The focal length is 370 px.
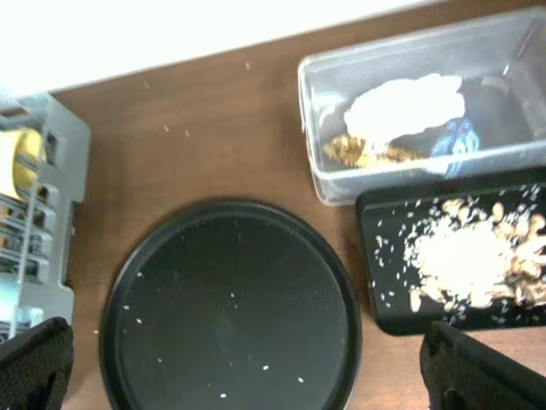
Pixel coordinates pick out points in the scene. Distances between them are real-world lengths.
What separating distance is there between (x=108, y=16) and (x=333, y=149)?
1.435ft

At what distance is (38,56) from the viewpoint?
2.141ft

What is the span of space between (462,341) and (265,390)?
0.437 metres

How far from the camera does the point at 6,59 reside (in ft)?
2.129

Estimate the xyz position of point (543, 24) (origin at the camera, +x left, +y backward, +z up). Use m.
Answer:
(-0.331, -0.476, 0.222)

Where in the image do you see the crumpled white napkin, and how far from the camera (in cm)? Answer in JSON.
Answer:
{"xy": [402, 105], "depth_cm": 54.4}

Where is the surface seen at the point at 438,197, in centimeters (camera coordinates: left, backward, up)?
(-22.3, -51.6, 1.0)

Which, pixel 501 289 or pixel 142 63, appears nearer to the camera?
pixel 501 289

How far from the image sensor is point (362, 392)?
453mm

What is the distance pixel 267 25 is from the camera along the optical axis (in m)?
0.654

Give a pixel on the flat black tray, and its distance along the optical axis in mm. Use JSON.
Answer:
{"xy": [373, 262], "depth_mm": 502}

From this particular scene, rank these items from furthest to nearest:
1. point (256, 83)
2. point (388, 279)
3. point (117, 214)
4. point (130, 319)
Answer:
point (256, 83)
point (117, 214)
point (130, 319)
point (388, 279)

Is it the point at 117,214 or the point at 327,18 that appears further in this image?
the point at 327,18

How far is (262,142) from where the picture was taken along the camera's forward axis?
0.599 meters

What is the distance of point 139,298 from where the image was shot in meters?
0.536

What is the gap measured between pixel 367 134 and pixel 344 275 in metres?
0.204

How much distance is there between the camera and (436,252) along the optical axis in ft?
1.614

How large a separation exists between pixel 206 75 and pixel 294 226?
0.339 m

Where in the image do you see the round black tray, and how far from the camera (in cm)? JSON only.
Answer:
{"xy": [224, 297], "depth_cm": 51.6}

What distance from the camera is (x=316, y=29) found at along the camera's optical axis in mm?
665
